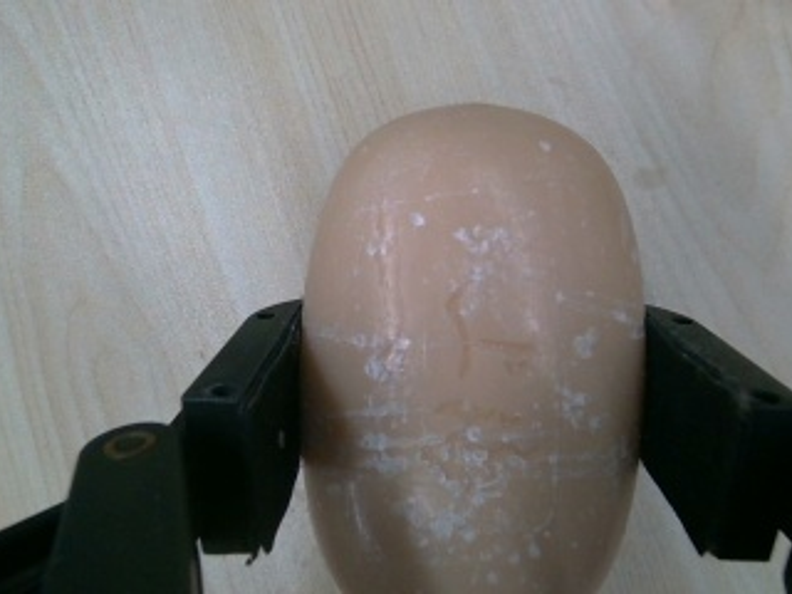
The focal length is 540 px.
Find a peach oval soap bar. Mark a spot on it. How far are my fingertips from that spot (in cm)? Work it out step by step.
Where the fingertips would meet: pixel (455, 328), depth ~ 11.2 cm
Peach oval soap bar: pixel (473, 355), depth ~ 7.1 cm
Ahead = object depth - fingertip depth = 7.1 - 11.2 = -4.1 cm
Right of the fingertips ~ -0.1 cm
Down from the fingertips ~ 0.1 cm
Total distance = sqrt(ahead**2 + right**2 + down**2) = sqrt((-4.1)**2 + (-0.1)**2 + 0.1**2) = 4.1 cm
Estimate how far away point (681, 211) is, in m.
0.134
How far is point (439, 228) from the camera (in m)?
0.073
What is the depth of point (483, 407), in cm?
7.1
